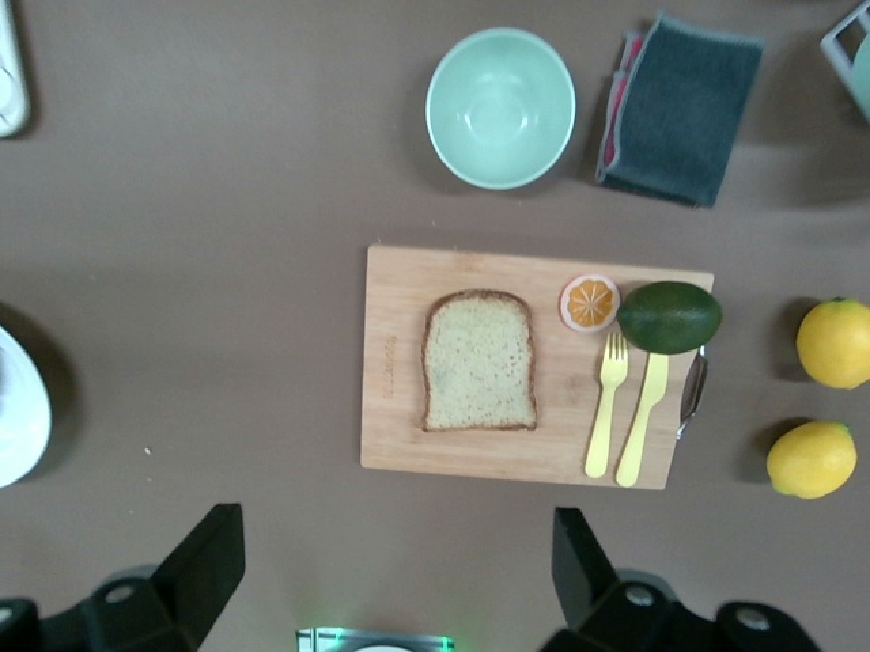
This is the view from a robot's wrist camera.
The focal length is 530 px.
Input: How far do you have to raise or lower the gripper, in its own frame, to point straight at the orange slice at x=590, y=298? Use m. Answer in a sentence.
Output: The gripper's vertical error to the orange slice at x=590, y=298, expressed in its own frame, is 0.049 m up.
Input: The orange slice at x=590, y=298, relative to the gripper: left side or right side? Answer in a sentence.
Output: The orange slice at x=590, y=298 is positioned to the gripper's right.
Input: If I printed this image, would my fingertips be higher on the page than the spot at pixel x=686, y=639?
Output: Yes.
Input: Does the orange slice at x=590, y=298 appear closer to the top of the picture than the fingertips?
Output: Yes.
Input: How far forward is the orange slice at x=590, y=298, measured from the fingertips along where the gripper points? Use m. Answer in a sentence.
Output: Along the tool axis, the orange slice at x=590, y=298 sits beyond the tool tip by 0.344 m.
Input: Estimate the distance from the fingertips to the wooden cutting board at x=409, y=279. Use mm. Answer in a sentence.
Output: The wooden cutting board at x=409, y=279 sits 358 mm from the gripper's fingertips.
